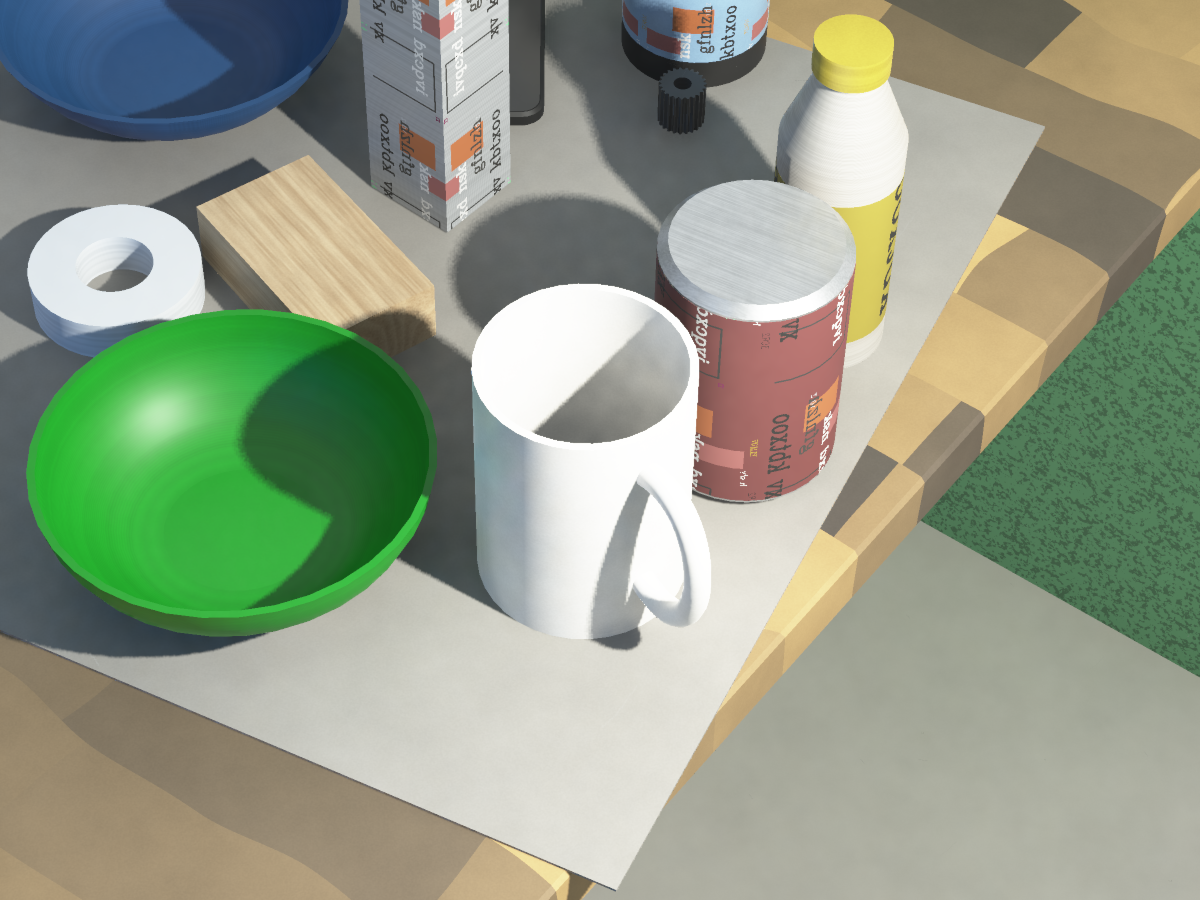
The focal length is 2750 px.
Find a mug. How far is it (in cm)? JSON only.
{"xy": [588, 503], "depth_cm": 97.3}
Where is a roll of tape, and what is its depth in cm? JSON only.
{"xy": [105, 251], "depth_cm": 114.8}
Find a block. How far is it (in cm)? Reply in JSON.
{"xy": [316, 257], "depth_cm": 112.3}
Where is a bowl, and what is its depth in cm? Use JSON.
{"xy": [166, 59], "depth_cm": 124.0}
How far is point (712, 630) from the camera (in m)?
1.036
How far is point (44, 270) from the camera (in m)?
1.130
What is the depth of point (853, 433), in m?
1.103
